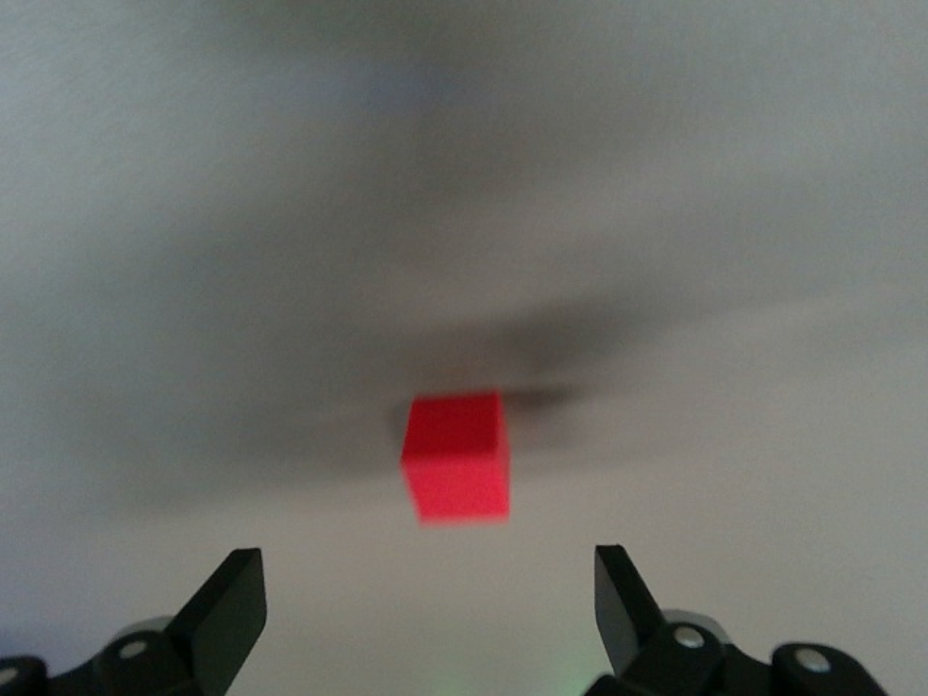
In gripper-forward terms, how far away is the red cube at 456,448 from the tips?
Around 4.6 centimetres forward.

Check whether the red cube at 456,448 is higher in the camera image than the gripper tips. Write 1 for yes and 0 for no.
1.

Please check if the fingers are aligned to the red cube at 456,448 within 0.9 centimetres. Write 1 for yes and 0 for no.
0

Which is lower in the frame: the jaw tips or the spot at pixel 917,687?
The spot at pixel 917,687 is lower in the frame.

